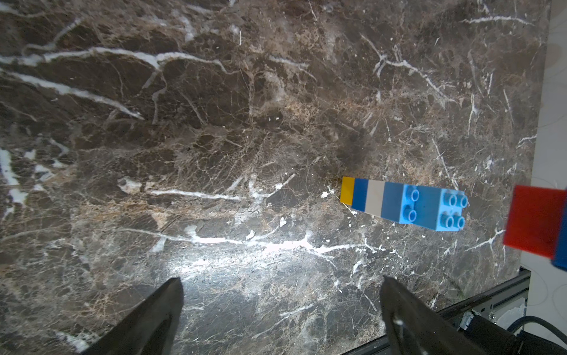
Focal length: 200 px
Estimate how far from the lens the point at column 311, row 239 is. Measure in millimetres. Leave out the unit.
249

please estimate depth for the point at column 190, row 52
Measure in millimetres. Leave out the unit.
181

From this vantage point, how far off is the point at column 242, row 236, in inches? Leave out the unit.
8.4

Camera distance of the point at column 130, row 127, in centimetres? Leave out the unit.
16.8

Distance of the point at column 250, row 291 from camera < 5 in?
No

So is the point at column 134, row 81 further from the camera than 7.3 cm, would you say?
Yes

